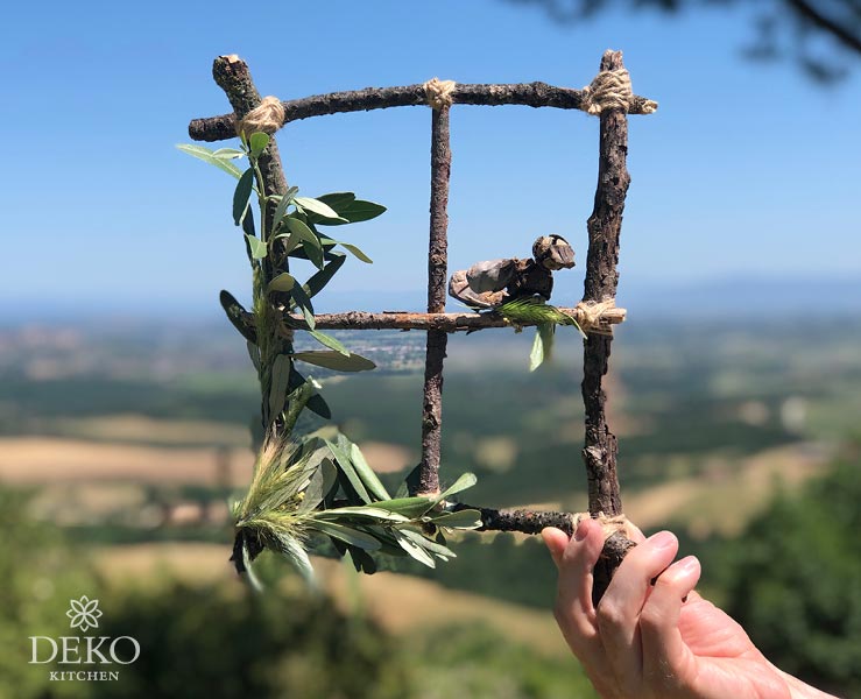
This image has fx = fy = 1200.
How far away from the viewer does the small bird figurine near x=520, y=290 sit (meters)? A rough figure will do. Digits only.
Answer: 0.51
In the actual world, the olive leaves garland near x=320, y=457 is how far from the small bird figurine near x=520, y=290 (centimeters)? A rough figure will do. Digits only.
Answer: 11
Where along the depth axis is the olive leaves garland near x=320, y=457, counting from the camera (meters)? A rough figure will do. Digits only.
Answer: 0.51
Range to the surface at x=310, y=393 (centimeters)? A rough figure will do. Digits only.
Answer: 52
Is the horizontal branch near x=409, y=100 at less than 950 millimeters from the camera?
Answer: yep
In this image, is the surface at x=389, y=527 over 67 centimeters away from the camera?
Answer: nope
